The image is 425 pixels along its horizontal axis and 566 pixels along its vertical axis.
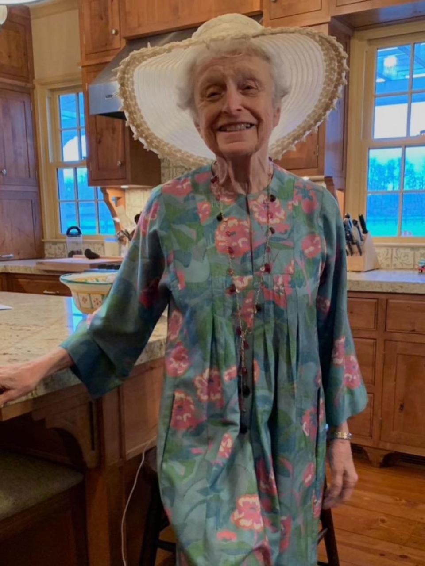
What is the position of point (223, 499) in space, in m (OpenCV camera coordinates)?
(0.02, 0.40, 0.92)

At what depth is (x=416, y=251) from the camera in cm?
304

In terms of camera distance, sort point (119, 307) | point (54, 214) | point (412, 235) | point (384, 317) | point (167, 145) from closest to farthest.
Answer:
point (119, 307), point (167, 145), point (384, 317), point (412, 235), point (54, 214)

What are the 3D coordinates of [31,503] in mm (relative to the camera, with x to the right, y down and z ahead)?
(-442, 539, 1218)

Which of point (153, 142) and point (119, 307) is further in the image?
point (153, 142)

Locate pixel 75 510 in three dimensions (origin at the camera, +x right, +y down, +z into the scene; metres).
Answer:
(-0.36, 0.60, 1.30)

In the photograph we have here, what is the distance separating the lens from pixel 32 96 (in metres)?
4.49

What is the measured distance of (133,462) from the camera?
1.38 metres

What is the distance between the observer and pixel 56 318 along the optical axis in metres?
1.55

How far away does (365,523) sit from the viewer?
2150 millimetres

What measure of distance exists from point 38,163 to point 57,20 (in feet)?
4.01

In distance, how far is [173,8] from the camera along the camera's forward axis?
315 cm

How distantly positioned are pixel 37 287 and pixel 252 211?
3.18 meters

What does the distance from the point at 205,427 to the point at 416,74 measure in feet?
9.29

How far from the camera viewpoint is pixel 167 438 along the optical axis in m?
0.97

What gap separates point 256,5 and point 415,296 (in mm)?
1873

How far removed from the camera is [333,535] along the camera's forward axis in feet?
4.85

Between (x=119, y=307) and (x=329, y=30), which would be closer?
(x=119, y=307)

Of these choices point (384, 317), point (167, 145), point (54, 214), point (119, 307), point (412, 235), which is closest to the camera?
point (119, 307)

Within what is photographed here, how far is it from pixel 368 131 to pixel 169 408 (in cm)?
274

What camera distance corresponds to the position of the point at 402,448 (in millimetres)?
2584

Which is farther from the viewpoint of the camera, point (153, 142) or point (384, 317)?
point (384, 317)

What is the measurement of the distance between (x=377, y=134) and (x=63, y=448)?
2.72 meters
